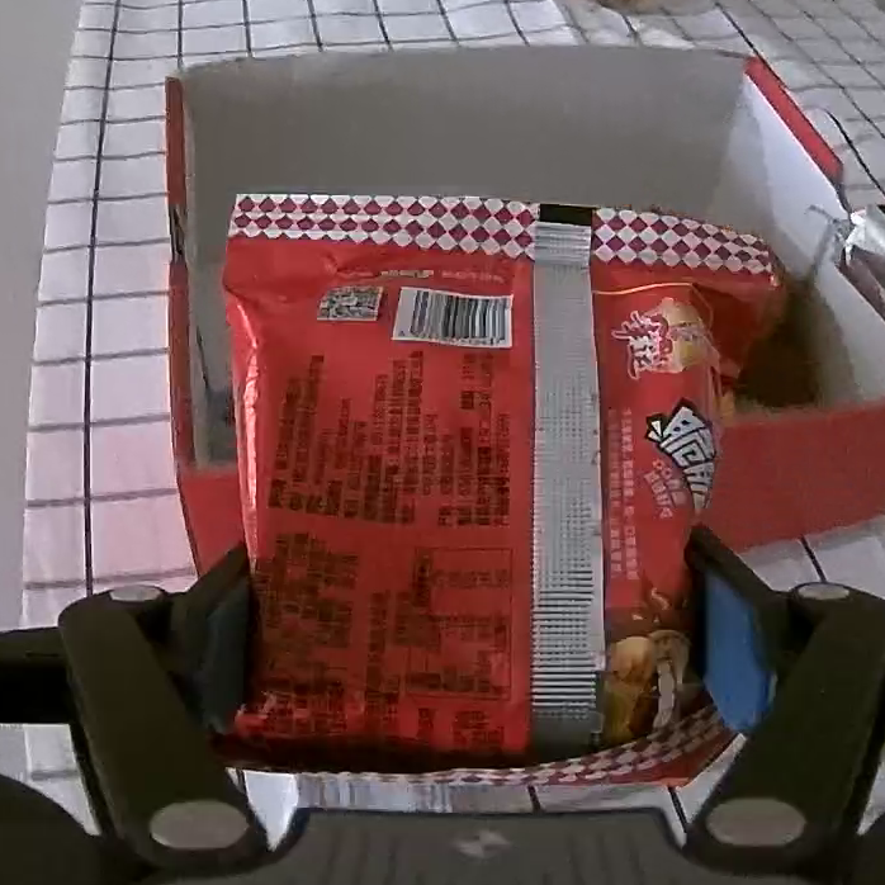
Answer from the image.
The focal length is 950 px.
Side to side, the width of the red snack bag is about 6.9 centimeters.
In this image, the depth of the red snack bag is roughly 14.4 centimeters.
